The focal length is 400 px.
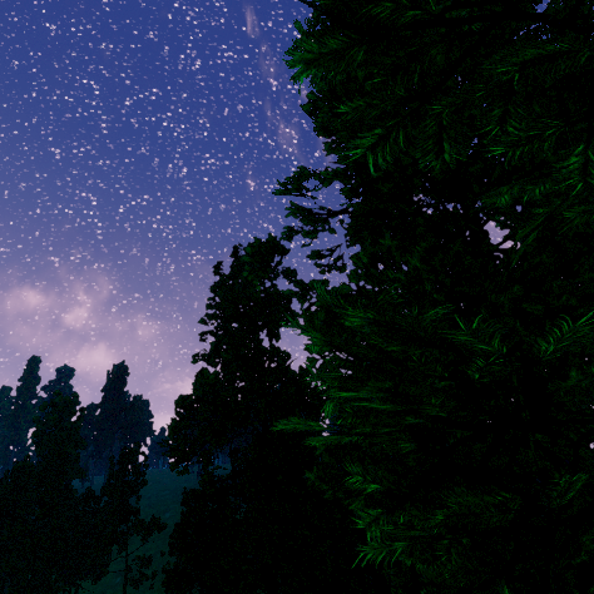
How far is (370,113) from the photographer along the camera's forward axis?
2343mm

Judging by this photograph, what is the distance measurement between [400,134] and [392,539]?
33.4 metres

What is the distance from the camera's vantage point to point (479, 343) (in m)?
2.09

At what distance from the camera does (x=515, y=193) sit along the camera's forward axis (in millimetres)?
3305

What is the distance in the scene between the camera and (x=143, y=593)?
81166mm

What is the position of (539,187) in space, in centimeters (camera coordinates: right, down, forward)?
(196, -89, 323)

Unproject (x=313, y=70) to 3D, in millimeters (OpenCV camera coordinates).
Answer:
(108, -1450, 2513)

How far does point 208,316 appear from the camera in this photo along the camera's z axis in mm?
45492

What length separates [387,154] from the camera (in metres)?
2.15

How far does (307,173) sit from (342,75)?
458 inches

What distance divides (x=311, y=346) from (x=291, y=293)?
10858mm

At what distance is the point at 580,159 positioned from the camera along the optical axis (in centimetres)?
183

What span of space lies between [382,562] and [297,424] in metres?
8.97

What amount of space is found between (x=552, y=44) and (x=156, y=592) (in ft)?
336

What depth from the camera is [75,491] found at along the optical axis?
76835mm

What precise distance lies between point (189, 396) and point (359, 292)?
34654 millimetres

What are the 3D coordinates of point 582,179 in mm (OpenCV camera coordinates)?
(1278, -528, 1791)

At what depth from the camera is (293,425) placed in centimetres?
304
